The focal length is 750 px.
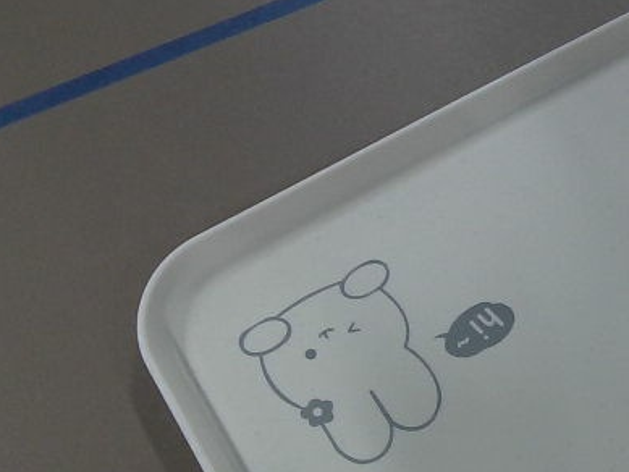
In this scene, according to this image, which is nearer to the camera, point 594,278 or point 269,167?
point 594,278

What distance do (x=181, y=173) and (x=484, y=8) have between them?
0.499 ft

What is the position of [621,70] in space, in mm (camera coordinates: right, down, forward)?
(130, -70, 313)

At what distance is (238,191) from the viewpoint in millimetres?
295

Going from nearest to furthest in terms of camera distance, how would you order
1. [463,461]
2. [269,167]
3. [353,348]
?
[463,461], [353,348], [269,167]

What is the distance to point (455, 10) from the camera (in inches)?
13.21

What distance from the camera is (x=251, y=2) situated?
34.2 centimetres

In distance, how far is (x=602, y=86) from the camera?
0.309 m

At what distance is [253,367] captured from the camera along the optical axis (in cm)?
25.7

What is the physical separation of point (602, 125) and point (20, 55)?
0.243 m

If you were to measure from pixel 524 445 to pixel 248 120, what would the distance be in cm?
16.6

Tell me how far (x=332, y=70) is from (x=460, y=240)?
0.096 m

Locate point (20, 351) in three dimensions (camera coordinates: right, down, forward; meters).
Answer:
(-0.101, 0.040, 0.267)

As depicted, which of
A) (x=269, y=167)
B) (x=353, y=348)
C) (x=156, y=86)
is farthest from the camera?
(x=156, y=86)

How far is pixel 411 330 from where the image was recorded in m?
0.260

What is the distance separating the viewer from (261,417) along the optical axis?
248 mm

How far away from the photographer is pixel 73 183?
0.985 ft

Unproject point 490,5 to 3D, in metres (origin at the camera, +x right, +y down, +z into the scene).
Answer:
(0.078, -0.102, 0.336)

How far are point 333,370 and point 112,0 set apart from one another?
0.198 m

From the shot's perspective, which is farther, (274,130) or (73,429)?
(274,130)

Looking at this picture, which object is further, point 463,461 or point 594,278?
point 594,278

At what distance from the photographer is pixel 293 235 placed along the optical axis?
28.1 centimetres

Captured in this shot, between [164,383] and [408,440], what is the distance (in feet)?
0.269
